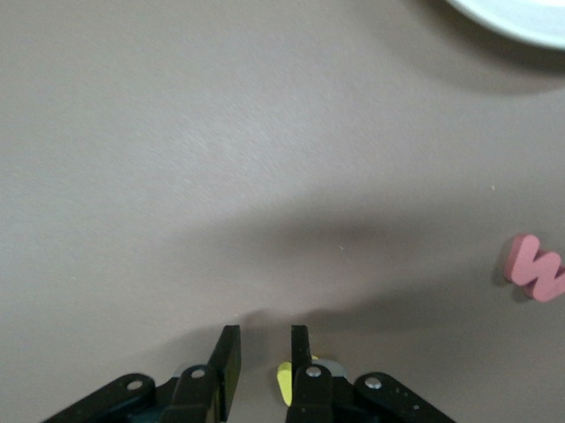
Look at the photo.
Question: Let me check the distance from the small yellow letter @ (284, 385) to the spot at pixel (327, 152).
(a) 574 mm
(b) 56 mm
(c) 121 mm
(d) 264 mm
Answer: (c) 121 mm

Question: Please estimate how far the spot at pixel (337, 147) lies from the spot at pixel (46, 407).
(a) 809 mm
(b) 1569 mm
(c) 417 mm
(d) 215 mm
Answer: (d) 215 mm

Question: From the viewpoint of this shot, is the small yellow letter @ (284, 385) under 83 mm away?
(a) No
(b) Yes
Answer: (a) No

